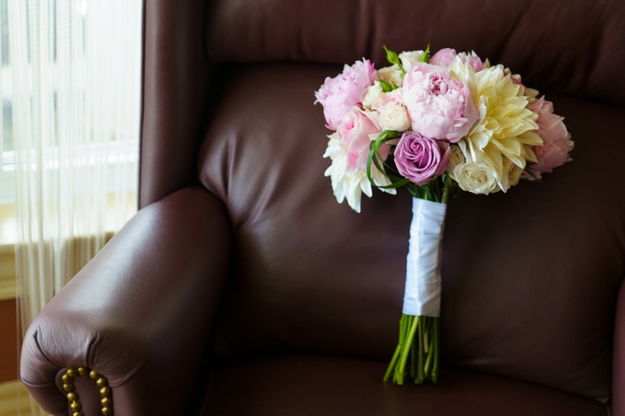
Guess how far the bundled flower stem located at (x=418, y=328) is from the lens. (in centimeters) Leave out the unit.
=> 107
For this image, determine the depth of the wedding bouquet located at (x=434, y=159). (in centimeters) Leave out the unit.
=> 97
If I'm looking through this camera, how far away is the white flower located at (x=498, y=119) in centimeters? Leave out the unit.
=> 98
